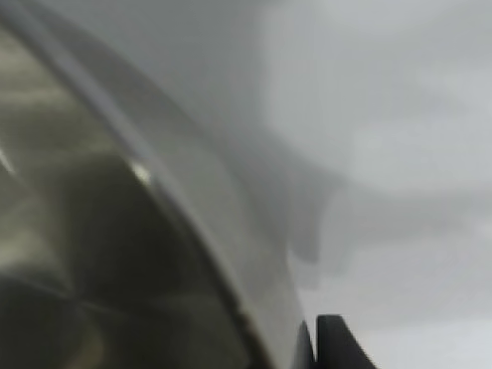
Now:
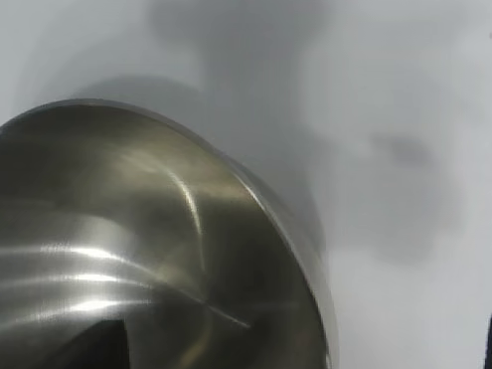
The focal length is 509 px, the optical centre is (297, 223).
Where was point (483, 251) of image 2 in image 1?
[358, 202]
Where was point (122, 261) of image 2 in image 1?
out of view
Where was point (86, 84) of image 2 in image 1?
out of view
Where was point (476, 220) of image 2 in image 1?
[344, 151]
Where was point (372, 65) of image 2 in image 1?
out of view
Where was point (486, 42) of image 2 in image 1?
out of view
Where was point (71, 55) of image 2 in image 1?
out of view
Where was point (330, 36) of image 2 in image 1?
out of view
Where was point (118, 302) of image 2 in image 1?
out of view
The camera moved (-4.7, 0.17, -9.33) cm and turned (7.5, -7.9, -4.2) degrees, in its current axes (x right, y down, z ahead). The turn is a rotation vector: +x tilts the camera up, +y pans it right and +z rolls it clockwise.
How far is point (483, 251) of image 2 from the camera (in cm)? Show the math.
Same point in image 1: (358, 202)
Lens distortion: small
With the camera's turn undone = (358, 202) rotated by (-7.5, 7.9, 4.2) degrees = (430, 276)
Shift in x = 430 - 483 = -53 px
Pixels from centre = 430 - 297 = 133 px
Depth = (focal length * move right - pixels from centre * move ahead) / shift = (509 * (-4.7) - 133 * (-9.33)) / (-53) = (-2392.3 - (-1240.89)) / (-53) = -1151.41 / (-53) = 21.7 cm
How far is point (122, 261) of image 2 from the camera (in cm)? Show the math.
Same point in image 1: out of view, so can't triangulate
Depth ≈ 26.5 cm
